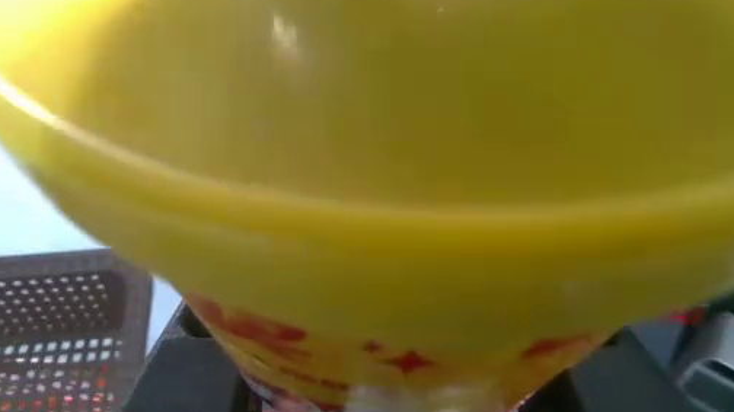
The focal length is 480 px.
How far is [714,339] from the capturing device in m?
0.422

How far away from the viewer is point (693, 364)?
0.413 metres

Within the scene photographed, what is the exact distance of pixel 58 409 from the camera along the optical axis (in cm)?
31.5

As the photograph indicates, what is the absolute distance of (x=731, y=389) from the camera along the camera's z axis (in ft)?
1.328

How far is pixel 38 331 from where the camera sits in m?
0.337

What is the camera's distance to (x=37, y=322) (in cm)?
33.5

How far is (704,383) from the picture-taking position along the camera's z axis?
41.0cm

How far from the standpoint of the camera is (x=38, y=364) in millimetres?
329
